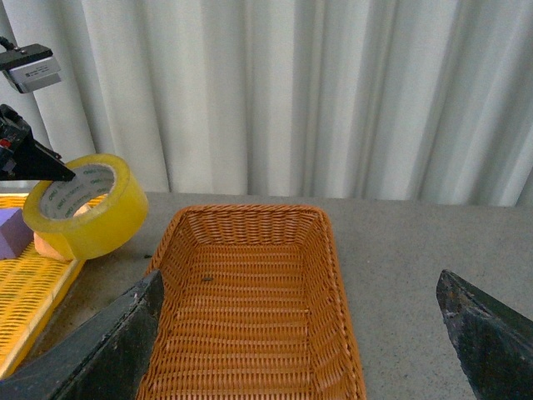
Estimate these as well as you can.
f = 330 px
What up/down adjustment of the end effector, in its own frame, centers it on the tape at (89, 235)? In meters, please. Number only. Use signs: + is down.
0.122

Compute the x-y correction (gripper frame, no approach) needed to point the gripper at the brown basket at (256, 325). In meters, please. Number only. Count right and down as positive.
[-0.022, 0.265]

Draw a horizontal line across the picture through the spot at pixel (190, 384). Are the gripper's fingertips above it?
Yes.

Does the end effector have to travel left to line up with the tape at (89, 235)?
Yes.

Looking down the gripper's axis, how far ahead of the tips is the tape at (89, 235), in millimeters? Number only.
192

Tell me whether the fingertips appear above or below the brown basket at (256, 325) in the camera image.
Above.

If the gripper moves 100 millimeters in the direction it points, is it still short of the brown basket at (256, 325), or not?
Yes.

